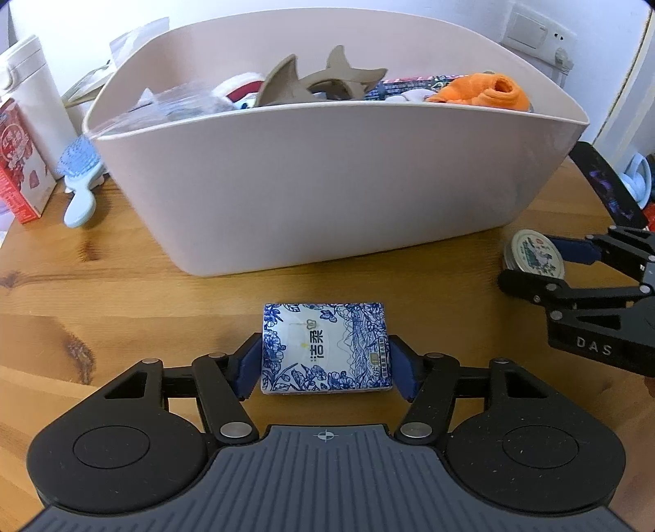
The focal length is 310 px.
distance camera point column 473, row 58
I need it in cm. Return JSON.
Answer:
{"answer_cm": 20.7}
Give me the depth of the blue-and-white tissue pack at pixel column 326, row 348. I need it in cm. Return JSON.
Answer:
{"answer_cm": 13.4}
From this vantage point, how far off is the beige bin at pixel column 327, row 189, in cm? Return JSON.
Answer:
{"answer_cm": 11.9}
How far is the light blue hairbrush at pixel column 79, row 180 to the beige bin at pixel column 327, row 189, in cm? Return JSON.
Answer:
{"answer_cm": 25.1}
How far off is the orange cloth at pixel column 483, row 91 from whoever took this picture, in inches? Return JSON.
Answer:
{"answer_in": 5.1}
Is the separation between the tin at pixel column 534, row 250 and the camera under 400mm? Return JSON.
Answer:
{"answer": true}
